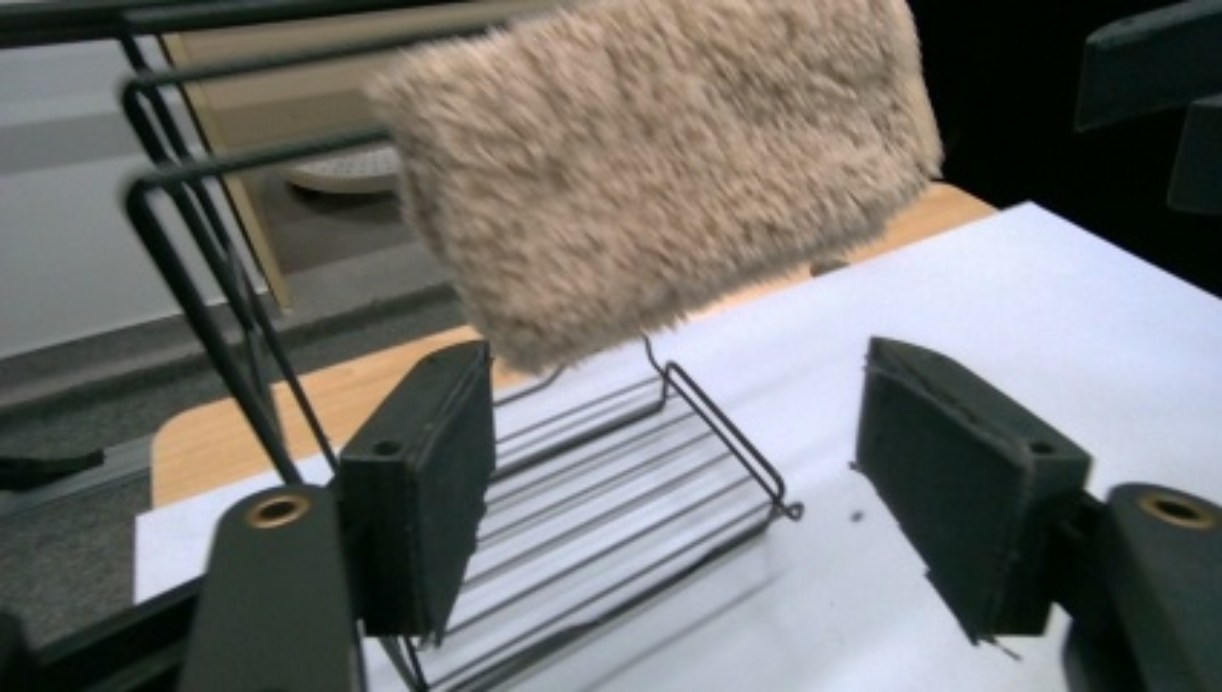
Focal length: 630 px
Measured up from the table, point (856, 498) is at 0 inches.
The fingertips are 9 inches off the table.
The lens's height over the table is 12 inches.
